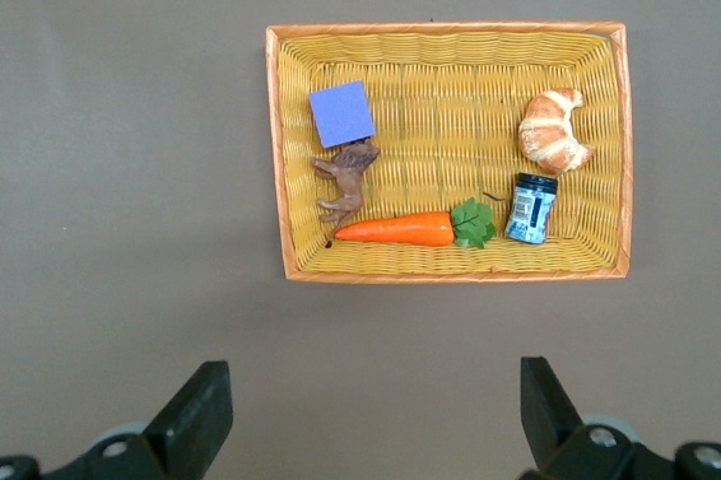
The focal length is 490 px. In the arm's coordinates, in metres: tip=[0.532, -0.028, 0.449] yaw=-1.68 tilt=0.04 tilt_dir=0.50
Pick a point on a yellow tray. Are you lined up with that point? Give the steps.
Yellow tray: at (449, 43)
Spot straight below the gripper: (406, 204)
Error right in the picture ≈ 0.052 m
Error up in the picture ≈ 0.184 m
Picture right, in the arm's axes = (cos(yaw), sin(yaw)) = (cos(-1.68), sin(-1.68)) = (-0.109, -0.994)
Picture up, in the arm's axes = (-sin(yaw), cos(yaw)) = (0.994, -0.109)
Move = error right × picture right + error up × picture up = 0.052 × (-0.109, -0.994) + 0.184 × (0.994, -0.109) = (0.177, -0.072) m
New position = tip + move = (0.532, -0.028) + (0.177, -0.072) = (0.709, -0.100) m
Length of the move = √(0.177² + (-0.072)²) = 0.191 m
Lined up (within 0.02 m)? 0.191 ≥ 0.02, so no
